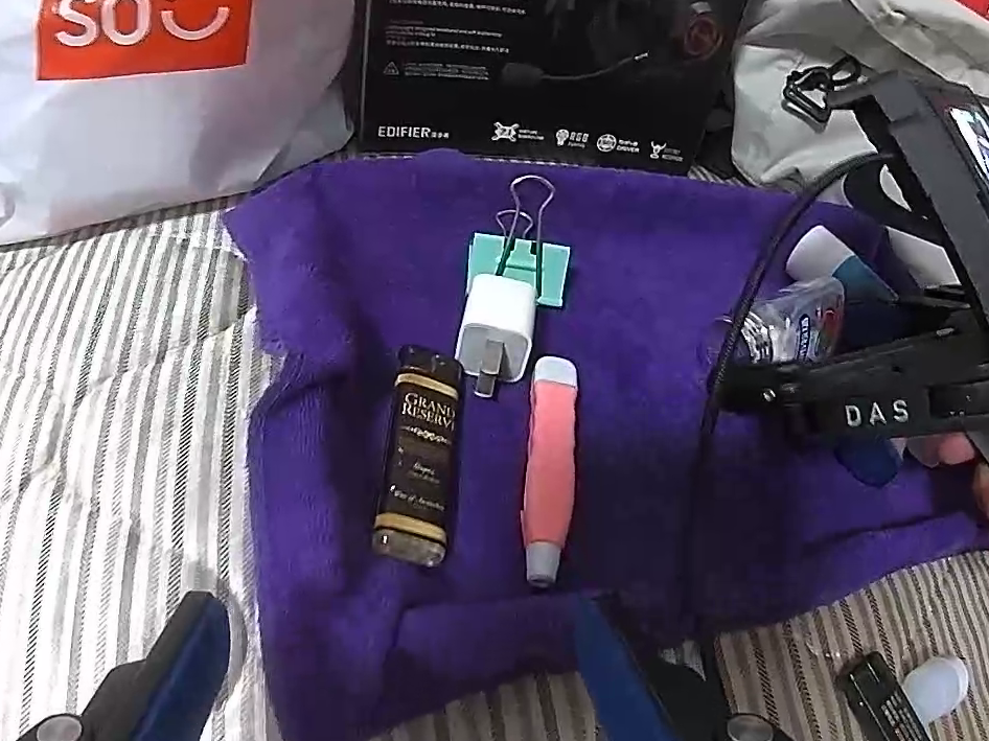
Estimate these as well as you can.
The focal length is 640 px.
**Next, the distance between the white charger at 498,327 and the white MINISO bag at 127,25.
A. 18 centimeters B. 28 centimeters**
A

**Sanity check: how long is the white charger at 498,327 really?
A. 20 centimeters B. 2 centimeters C. 5 centimeters D. 10 centimeters**
C

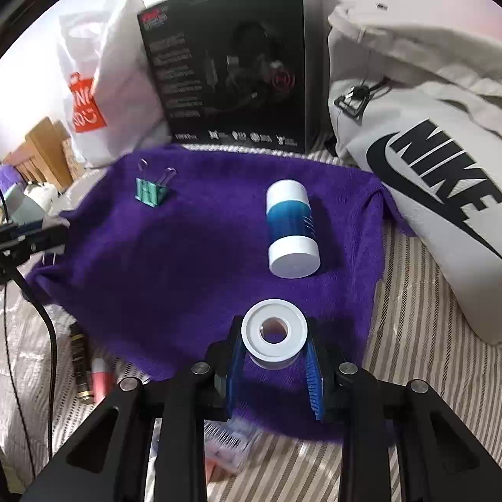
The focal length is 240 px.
**Next, the distance between the striped bedcover at 423,346 and the white tape roll at 270,356.
A. 7 centimeters B. 4 centimeters C. 13 centimeters**
C

